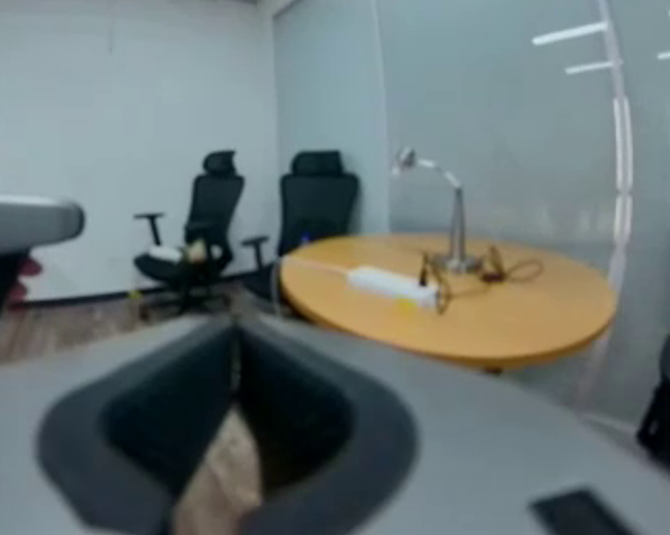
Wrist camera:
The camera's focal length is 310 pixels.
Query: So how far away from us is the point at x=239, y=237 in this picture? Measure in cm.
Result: 258.7cm
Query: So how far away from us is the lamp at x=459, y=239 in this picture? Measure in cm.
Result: 100.0cm
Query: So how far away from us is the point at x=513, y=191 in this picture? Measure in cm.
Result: 129.3cm
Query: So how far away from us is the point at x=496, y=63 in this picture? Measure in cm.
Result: 114.7cm
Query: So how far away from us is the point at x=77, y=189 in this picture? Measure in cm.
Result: 166.8cm
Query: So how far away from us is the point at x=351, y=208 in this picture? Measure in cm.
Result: 189.1cm
